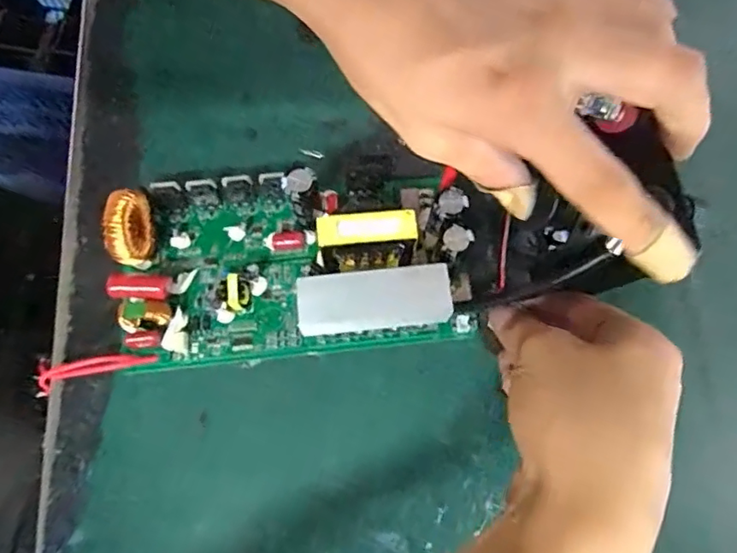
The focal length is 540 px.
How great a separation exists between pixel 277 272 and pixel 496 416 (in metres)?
0.140

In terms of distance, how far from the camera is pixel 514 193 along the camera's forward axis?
0.232 meters

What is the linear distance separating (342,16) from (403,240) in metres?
0.102

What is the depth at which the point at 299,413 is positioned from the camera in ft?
0.941

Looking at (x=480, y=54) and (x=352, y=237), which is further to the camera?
(x=352, y=237)

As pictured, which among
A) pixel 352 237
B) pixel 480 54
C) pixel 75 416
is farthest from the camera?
pixel 75 416

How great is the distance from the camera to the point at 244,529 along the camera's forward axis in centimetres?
26.8

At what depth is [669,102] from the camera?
7.35 inches

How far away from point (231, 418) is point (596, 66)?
232 millimetres

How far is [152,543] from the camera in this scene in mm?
265

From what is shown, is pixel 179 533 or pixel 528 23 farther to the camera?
pixel 179 533

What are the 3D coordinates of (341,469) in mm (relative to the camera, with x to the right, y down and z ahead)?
(-14, 99, 278)

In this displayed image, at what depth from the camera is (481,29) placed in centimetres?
17.6

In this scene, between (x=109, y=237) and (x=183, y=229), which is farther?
(x=183, y=229)

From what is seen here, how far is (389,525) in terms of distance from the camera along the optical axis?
0.268m

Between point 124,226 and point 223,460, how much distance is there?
0.129 metres

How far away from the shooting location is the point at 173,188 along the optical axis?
29.5 centimetres

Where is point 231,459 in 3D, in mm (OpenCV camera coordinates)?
(-71, 94, 278)

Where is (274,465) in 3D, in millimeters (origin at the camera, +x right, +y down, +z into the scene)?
(-48, 97, 278)

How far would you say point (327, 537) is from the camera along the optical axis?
267mm

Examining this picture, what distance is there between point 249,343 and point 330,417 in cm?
5.8

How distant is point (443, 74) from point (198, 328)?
184 millimetres

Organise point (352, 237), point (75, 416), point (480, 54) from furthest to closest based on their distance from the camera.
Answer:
1. point (75, 416)
2. point (352, 237)
3. point (480, 54)
